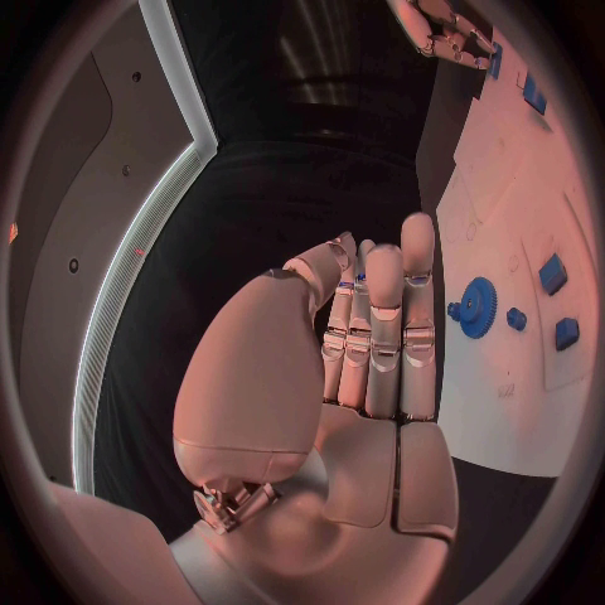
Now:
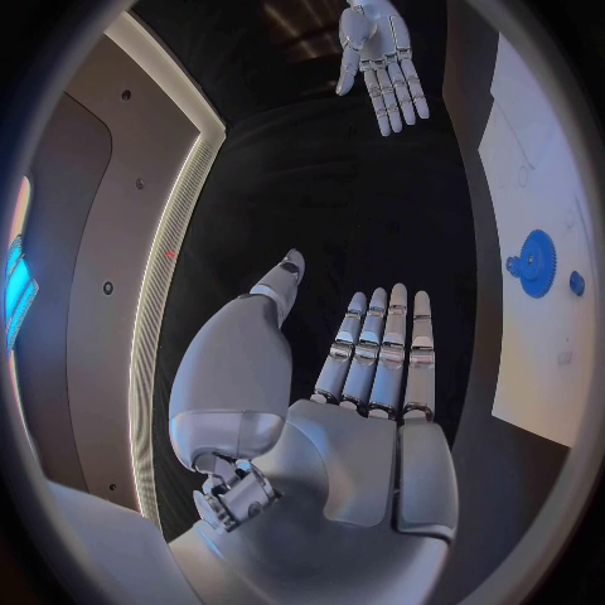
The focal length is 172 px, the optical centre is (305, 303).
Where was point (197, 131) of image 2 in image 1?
[191, 138]
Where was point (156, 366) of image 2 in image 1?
[107, 364]
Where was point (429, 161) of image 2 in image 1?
[397, 219]
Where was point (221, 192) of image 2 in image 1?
[201, 205]
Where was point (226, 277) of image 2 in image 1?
[191, 290]
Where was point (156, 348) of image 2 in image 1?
[110, 345]
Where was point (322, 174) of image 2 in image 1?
[297, 213]
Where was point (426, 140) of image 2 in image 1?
[398, 199]
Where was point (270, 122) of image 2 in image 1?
[259, 152]
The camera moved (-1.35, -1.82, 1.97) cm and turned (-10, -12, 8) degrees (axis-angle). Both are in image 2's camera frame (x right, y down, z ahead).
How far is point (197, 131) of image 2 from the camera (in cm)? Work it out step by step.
In image 1: (191, 138)
Lens distortion: too large to triangulate
Depth by eye ≈ 94.3 cm
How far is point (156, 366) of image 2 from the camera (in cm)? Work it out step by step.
In image 1: (107, 364)
Lens distortion: too large to triangulate
Depth by eye ≈ 88.2 cm
